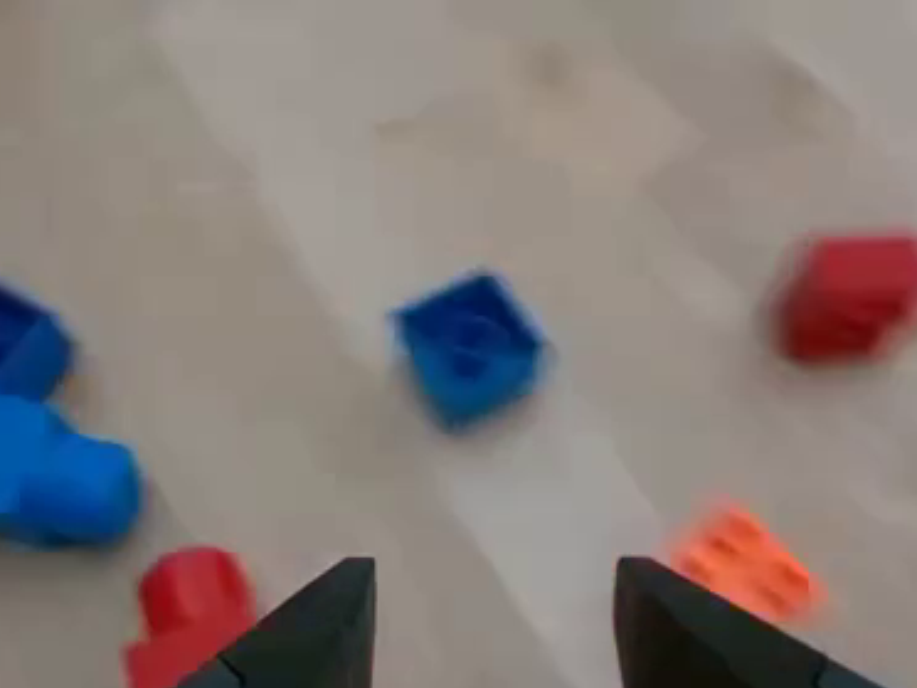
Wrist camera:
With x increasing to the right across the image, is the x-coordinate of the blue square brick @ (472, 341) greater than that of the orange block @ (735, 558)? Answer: no
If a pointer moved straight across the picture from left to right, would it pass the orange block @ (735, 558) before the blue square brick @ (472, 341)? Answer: no
